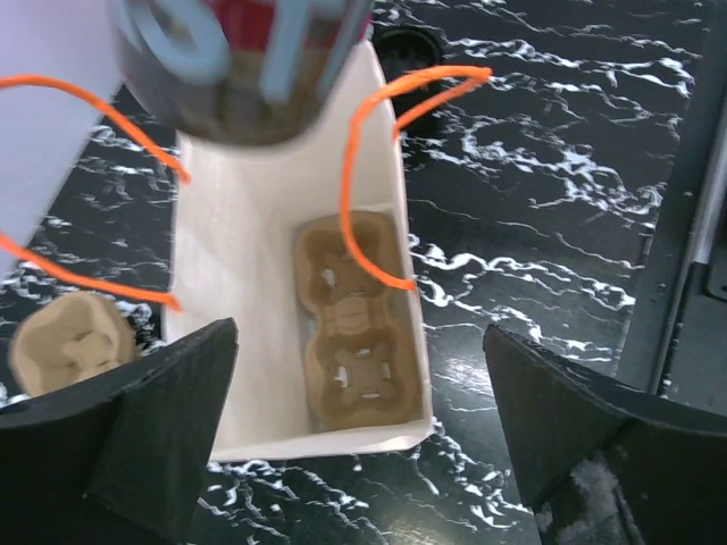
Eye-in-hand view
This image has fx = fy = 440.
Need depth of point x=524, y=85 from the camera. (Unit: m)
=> 0.518 metres.
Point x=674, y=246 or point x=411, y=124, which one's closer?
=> Point x=674, y=246.
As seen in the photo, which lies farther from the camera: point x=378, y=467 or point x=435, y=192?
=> Point x=435, y=192.
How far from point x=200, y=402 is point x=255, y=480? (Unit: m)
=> 0.375 metres.
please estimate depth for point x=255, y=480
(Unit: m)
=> 0.445 metres.
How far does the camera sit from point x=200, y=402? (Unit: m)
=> 0.119 metres.
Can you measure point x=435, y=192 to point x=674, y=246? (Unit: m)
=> 0.249 metres.
